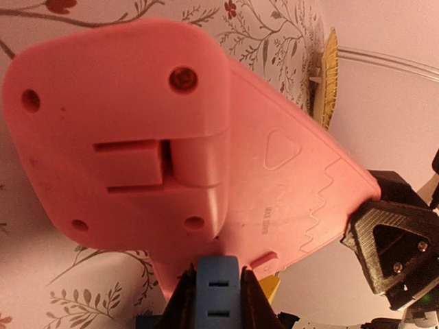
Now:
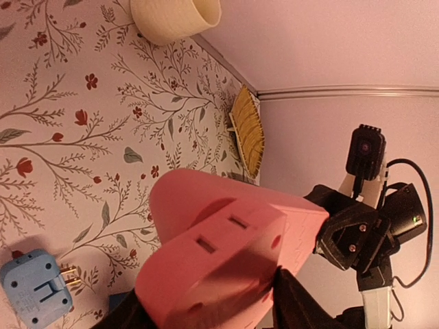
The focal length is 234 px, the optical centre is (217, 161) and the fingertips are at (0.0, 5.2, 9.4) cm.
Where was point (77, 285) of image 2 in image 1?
[84, 317]
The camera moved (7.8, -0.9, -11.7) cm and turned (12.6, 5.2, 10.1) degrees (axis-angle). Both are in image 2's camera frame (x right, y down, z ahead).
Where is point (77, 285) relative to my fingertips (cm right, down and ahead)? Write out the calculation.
Match in image 1: (84, 317)
Lens distortion: large, but it mostly cancels out here
With the camera's turn undone = (84, 317) rotated by (-12.6, -5.2, -10.1) degrees = (64, 452)
Parallax in y = 452 - 285 = 167 px
Pixels from centre = 452 - 161 = 291 px
Depth = (focal length * move down - pixels from centre * move ahead) / parallax = (234 * (-0.9) - 291 * (-11.7)) / 167 = (-210.6 - (-3404.7)) / 167 = 3194.1 / 167 = 19.1 cm
Right of the camera ~ -14.6 cm
Down from the camera ~ 12.9 cm
Offset = (right, down, depth) - fingertips = (-14.6, 12.9, 19.1) - (0.0, 5.2, 9.4) = (-14.6, 7.7, 9.7) cm
Between the fingers? no
